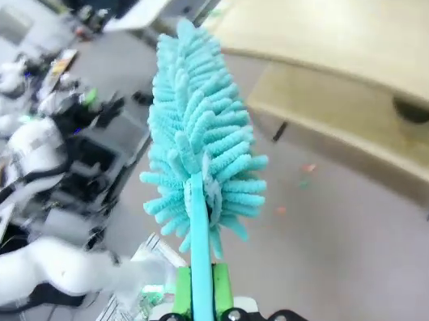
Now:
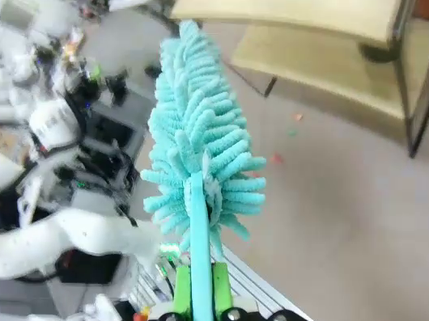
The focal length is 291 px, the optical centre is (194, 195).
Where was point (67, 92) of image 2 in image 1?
[56, 113]
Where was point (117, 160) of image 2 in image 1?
[97, 183]
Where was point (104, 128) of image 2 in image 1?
[84, 149]
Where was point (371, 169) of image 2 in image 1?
[386, 230]
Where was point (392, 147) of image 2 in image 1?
[408, 208]
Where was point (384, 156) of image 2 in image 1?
[400, 217]
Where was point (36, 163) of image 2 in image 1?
[12, 187]
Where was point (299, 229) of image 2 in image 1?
[304, 289]
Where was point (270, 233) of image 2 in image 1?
[272, 292]
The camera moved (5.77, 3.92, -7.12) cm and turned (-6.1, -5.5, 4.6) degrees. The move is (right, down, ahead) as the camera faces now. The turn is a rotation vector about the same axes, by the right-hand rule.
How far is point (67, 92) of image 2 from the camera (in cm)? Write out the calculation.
Same point in image 1: (56, 113)
Lens distortion: too large to triangulate
Estimated depth ~ 70.2 cm
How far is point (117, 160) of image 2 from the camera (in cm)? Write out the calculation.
Same point in image 1: (97, 183)
Lens distortion: small
With the camera's turn undone = (97, 183) rotated by (6.1, 5.5, -4.6) degrees = (125, 159)
Parallax in x = 125 - 117 = 8 px, too small to triangulate
Estimated depth ~ 236.2 cm
